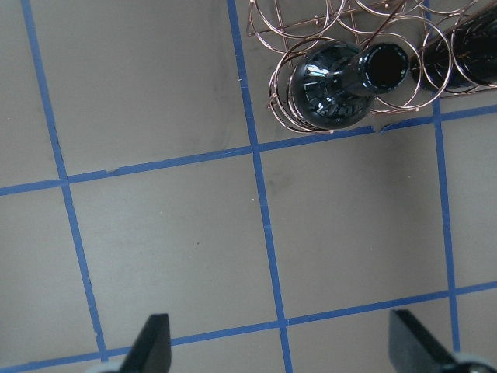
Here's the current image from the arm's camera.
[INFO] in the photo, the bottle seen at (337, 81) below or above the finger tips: above
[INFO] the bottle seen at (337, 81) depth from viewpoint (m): 0.263
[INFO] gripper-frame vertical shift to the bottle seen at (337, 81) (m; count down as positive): -0.126
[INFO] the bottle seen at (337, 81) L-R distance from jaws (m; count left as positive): -0.051
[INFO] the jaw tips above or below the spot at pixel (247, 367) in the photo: above
